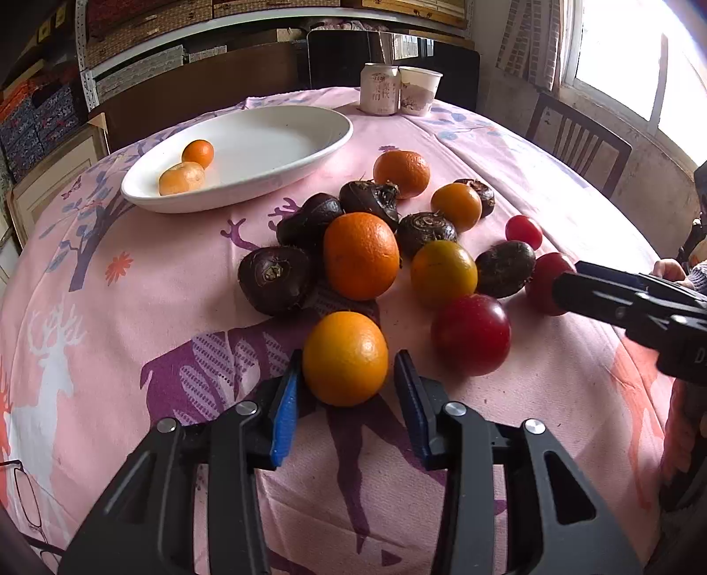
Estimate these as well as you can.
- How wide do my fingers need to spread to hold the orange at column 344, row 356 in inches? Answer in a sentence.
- The real-world width of the orange at column 344, row 356 is close to 1.3 inches.
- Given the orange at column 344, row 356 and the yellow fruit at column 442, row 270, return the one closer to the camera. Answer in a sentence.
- Of the orange at column 344, row 356 and the yellow fruit at column 442, row 270, the shallower in depth is the orange.
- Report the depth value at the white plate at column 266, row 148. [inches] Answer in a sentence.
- The image puts the white plate at column 266, row 148 at a depth of 10.9 inches.
